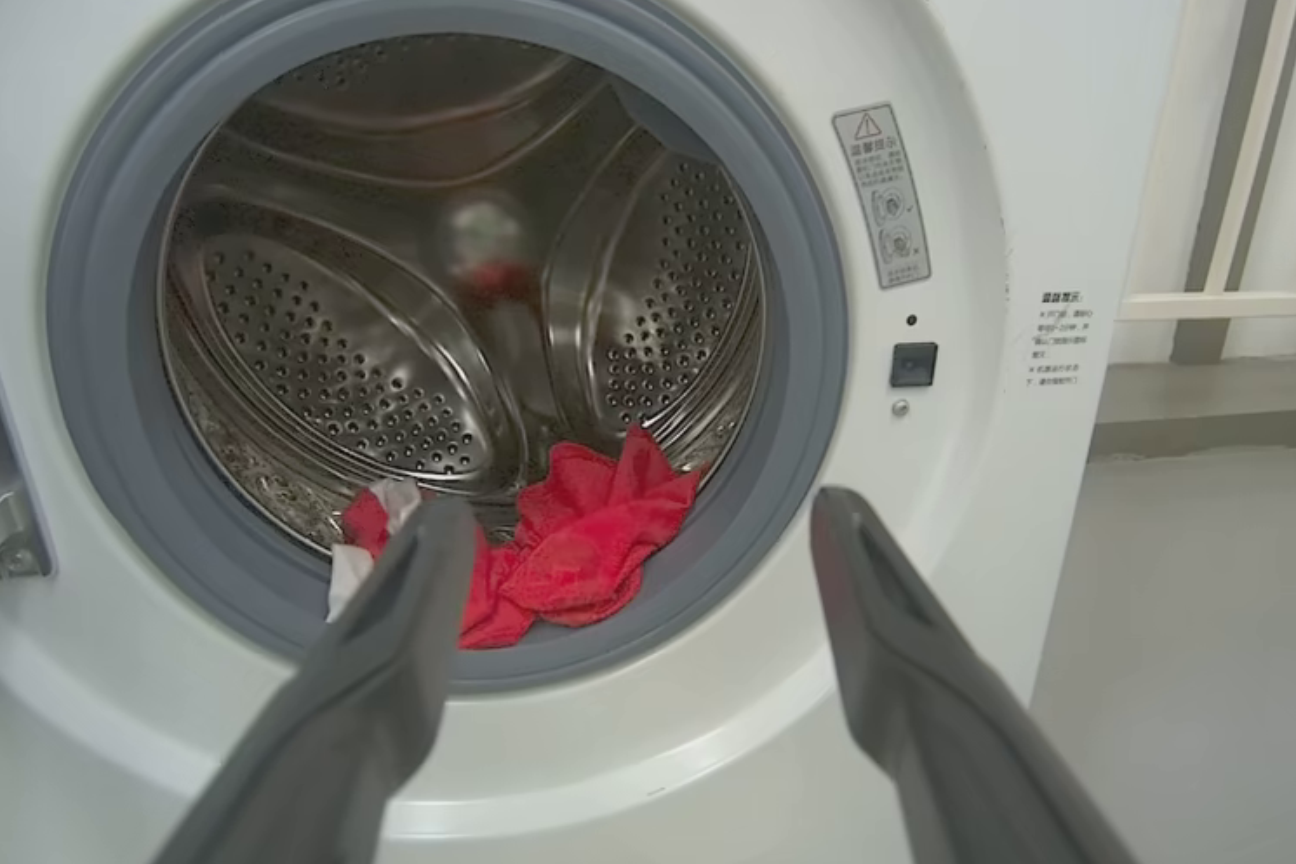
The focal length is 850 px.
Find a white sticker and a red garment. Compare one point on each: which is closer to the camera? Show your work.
White sticker: at (872, 146), depth ≈ 36.5 cm
Red garment: at (602, 511), depth ≈ 46.9 cm
Comparison: 36.5 < 46.9
Closer to the camera: white sticker
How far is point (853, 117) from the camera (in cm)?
35.8
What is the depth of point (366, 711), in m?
0.08
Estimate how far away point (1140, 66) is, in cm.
35.6
